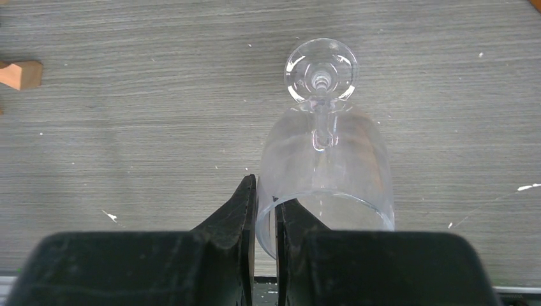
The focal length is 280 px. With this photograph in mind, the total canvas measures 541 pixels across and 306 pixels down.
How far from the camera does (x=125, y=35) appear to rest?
26.0cm

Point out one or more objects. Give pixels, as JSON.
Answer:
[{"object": "clear wine glass", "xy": [325, 159]}]

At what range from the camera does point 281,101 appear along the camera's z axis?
277 millimetres

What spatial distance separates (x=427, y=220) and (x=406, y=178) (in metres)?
0.069

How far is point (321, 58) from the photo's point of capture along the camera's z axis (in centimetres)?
25.5

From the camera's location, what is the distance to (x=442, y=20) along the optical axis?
9.30 inches

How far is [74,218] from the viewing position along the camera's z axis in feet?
1.199

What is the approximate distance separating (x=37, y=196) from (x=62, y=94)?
0.511 feet

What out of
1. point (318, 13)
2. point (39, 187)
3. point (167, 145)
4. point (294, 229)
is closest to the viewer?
point (294, 229)

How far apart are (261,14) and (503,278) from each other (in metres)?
0.439

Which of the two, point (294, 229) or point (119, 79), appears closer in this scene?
point (294, 229)

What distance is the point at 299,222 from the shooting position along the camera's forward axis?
3.44 inches

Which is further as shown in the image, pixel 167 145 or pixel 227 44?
pixel 167 145

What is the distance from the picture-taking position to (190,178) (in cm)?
32.4

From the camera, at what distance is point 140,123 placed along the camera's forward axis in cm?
29.9

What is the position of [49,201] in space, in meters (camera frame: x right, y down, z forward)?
(-0.290, 0.062, 0.356)

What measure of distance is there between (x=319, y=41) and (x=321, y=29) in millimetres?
11

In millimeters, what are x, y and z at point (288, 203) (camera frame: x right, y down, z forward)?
(6, 19, 105)
